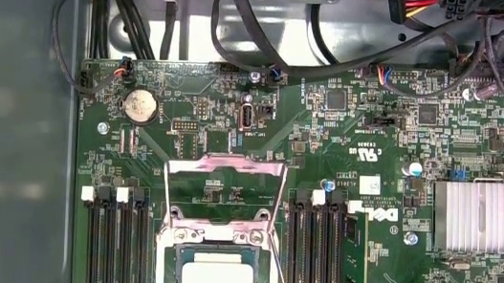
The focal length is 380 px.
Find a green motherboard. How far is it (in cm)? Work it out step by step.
Pixel: (330, 164)
Endpoints: (74, 212), (435, 222)
Span in pixels = sqrt((435 - 74)^2 + (222 - 212)^2) = 361 px
Actual span: about 22.6 cm
Distance from the camera = focal length * actual span / span in pixels = 380 * 22.6 / 361 = 23.8 cm
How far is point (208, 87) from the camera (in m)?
0.240
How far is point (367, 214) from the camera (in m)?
0.205
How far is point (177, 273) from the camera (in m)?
0.231
